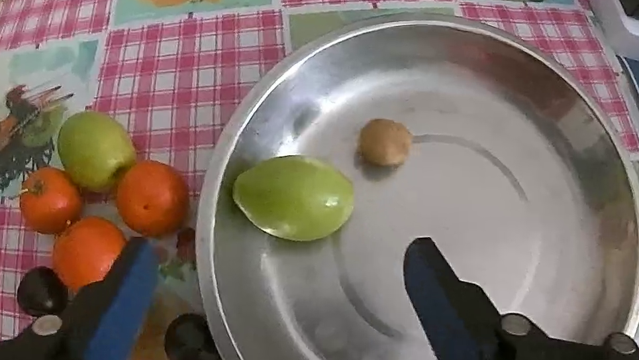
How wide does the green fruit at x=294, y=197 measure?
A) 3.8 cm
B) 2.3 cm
A) 3.8 cm
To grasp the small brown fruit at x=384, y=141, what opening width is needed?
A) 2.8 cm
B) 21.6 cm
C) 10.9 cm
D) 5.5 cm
A) 2.8 cm
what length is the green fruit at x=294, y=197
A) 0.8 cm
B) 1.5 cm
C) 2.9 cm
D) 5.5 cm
D) 5.5 cm
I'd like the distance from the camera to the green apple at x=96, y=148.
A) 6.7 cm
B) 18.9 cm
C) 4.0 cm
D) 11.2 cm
B) 18.9 cm
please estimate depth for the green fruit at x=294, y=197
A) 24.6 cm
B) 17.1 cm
B) 17.1 cm
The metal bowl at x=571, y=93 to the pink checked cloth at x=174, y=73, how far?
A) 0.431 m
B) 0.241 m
B) 0.241 m
